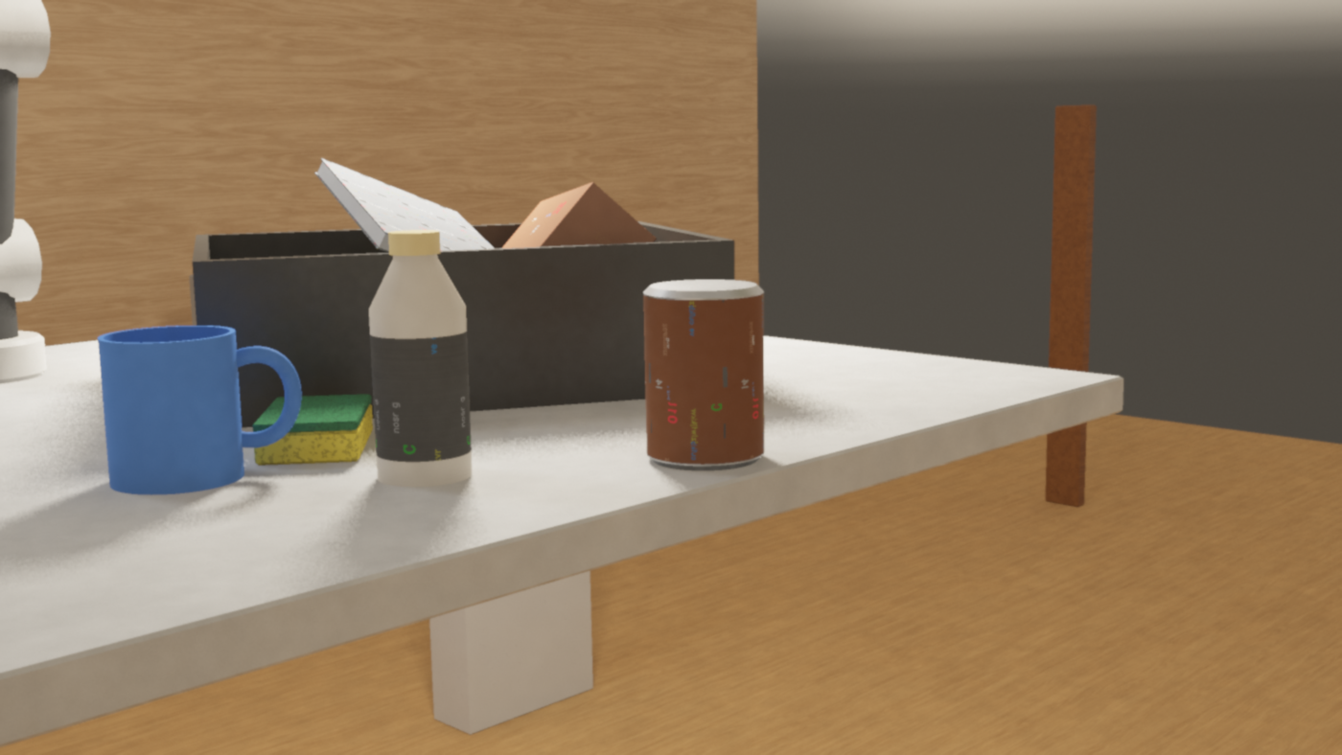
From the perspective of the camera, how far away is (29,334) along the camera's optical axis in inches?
51.68

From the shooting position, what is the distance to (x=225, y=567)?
2.347 ft

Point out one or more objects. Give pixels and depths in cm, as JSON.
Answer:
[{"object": "can", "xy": [705, 374], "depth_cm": 88.7}, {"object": "sponge", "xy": [318, 430], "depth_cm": 93.4}]

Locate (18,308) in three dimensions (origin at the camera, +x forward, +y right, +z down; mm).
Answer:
(3851, -1696, -178)

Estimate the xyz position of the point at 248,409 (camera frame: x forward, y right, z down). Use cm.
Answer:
(105.7, -30.1, 2.3)

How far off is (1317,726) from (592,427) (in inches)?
86.14

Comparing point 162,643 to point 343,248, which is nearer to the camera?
point 162,643

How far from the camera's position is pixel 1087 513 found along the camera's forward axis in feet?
13.940

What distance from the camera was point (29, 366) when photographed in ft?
4.214

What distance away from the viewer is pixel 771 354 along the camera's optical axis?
1.362 meters

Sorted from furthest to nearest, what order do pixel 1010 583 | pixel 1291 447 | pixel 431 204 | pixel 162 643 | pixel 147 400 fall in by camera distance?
pixel 1291 447, pixel 1010 583, pixel 431 204, pixel 147 400, pixel 162 643

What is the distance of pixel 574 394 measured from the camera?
1126 mm

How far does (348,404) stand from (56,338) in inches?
128.83

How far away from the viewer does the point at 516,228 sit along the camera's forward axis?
138.7cm

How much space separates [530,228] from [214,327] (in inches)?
16.00

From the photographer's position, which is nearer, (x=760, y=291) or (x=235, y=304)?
(x=760, y=291)

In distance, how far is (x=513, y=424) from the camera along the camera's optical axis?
1052 millimetres

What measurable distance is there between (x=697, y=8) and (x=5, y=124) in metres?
4.913
